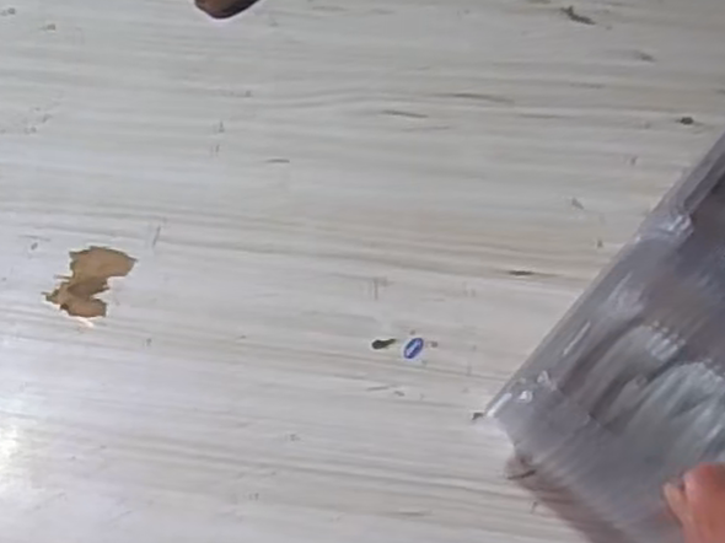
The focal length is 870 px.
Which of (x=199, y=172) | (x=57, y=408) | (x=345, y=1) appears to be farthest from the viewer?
(x=345, y=1)

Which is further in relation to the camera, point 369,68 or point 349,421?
point 369,68

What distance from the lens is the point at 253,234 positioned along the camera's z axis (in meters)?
0.68

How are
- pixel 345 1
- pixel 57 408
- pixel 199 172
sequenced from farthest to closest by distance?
pixel 345 1 → pixel 199 172 → pixel 57 408

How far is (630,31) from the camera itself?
32.16 inches

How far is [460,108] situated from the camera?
75.9cm

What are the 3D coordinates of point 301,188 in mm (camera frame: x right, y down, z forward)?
(-52, -66, 707)

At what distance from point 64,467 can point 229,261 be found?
201 mm

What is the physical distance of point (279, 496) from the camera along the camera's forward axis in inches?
23.30

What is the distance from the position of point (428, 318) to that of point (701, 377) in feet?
0.58

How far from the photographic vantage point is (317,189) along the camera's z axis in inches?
27.86

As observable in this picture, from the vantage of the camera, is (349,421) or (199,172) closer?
(349,421)

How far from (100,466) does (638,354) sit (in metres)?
0.37

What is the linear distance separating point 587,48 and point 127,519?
548 mm

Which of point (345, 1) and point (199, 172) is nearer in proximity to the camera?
point (199, 172)

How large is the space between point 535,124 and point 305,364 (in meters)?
0.29

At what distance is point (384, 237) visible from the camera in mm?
698

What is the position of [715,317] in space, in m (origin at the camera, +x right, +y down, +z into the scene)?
(0.223, 0.032, 0.633)

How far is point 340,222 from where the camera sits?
0.70m

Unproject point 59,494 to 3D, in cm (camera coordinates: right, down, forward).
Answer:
(-20.9, 15.5, 56.9)

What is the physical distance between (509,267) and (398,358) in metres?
0.12

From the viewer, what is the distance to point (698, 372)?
2.071 feet

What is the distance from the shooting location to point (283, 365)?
637 mm
